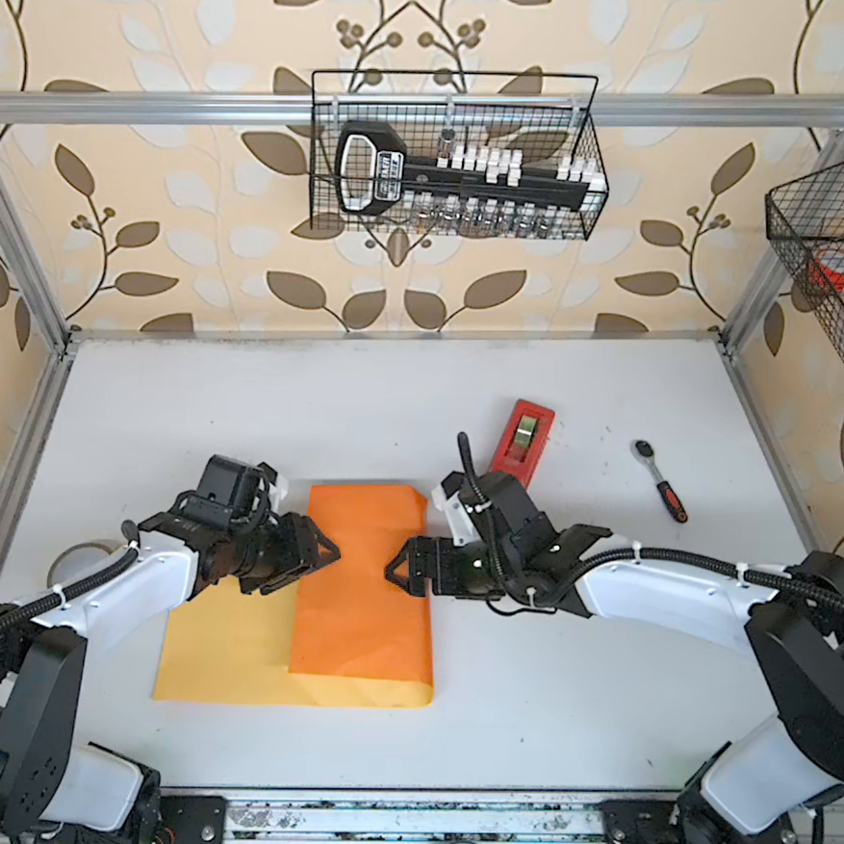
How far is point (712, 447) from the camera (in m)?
1.08
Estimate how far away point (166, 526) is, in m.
0.67
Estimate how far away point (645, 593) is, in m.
0.57
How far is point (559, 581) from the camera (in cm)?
64.5
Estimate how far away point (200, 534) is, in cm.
66.7
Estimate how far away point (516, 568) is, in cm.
69.6
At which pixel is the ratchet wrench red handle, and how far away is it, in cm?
(642, 448), 106.3 cm
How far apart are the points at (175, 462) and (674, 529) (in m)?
0.70
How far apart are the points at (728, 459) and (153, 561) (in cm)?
86.8
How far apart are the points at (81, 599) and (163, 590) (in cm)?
9.4
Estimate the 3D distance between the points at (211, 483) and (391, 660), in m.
0.30
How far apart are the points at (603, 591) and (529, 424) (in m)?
0.42
